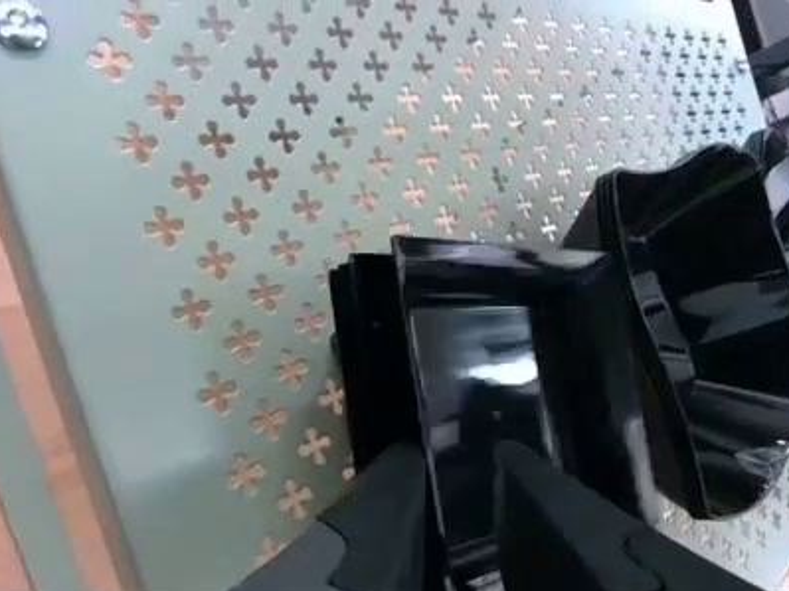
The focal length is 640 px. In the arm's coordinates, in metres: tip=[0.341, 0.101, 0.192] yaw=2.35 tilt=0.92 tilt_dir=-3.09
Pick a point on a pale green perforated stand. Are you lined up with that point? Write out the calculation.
Pale green perforated stand: pixel (169, 297)
Spot straight below the gripper: (440, 476)
Error right in the picture ≈ -0.043 m
Error up in the picture ≈ 0.031 m
Picture right, in the arm's axes = (cos(yaw), sin(yaw)) = (cos(2.35), sin(2.35)) = (-0.703, 0.711)
Picture up, in the arm's axes = (-sin(yaw), cos(yaw)) = (-0.711, -0.703)
Move = error right * picture right + error up * picture up = -0.043 * (-0.703, 0.711) + 0.031 * (-0.711, -0.703) = (0.008, -0.052) m
New position = tip + move = (0.341, 0.101) + (0.008, -0.052) = (0.349, 0.049) m
Length of the move = sqrt(0.008^2 + (-0.052)^2) = 0.053 m
Lined up (within 0.02 m)? 0.053 >= 0.02, so no
